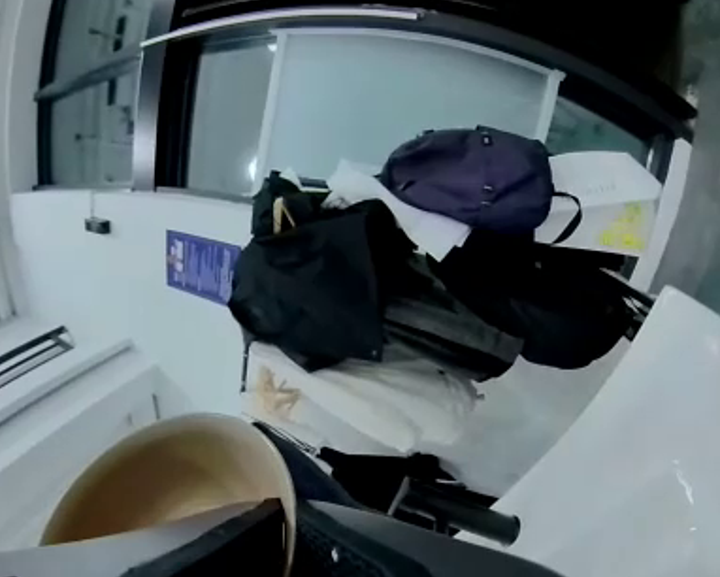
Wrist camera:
[request] Give me the direct distance from the spot at pixel (519,506) to the bowl near (161,472).
(1) 24.2 centimetres
(2) 80.4 centimetres
(3) 44.1 centimetres
[reply] (3) 44.1 centimetres
[request] Estimate the distance between the camera and the bowl near (161,472).
(1) 31.9 centimetres
(2) 18.3 centimetres
(3) 10.5 centimetres
(4) 6.0 centimetres
[reply] (3) 10.5 centimetres
[request] How far does the camera sit from the spot at pixel (245,102)?
(1) 454.5 centimetres
(2) 77.0 centimetres
(3) 251.5 centimetres
(4) 139.1 centimetres
[reply] (4) 139.1 centimetres
[request] How far is the spot at pixel (519,506) from where the picture was taken?
(1) 21.8 centimetres
(2) 31.3 centimetres
[reply] (2) 31.3 centimetres
[request] Please report the distance between the lens and the spot at pixel (362,370).
(1) 165.3 centimetres
(2) 331.3 centimetres
(3) 82.5 centimetres
(4) 41.2 centimetres
[reply] (3) 82.5 centimetres
[request] nearer the camera? the spot at pixel (61,438) or the spot at pixel (112,347)
(1) the spot at pixel (61,438)
(2) the spot at pixel (112,347)
[reply] (1) the spot at pixel (61,438)
[request] How far are the spot at pixel (238,395) and the spot at pixel (362,370) from each other?
(1) 86.7 centimetres
(2) 135.6 centimetres
(3) 55.5 centimetres
(4) 212.0 centimetres
[reply] (1) 86.7 centimetres
[request] depth of the spot at pixel (81,215)
(1) 256.8 centimetres
(2) 520.2 centimetres
(3) 1053.7 centimetres
(4) 126.8 centimetres
[reply] (4) 126.8 centimetres
